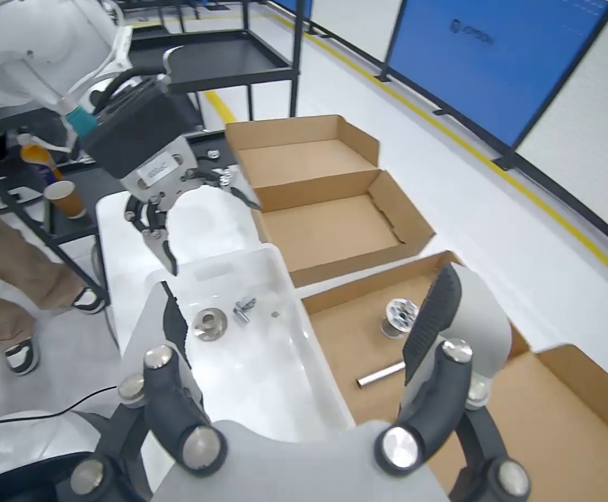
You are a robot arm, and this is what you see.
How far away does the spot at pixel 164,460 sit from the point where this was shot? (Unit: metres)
0.314 metres.
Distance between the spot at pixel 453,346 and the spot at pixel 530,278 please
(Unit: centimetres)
Approximately 137.9 centimetres.
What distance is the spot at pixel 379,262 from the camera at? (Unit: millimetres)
It's roughly 531 millimetres from the lens.
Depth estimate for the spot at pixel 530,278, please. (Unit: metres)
It's about 1.083 metres away.
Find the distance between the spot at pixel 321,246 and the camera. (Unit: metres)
Roughly 0.533 metres from the viewpoint.
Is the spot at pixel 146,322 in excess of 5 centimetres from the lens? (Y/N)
Y
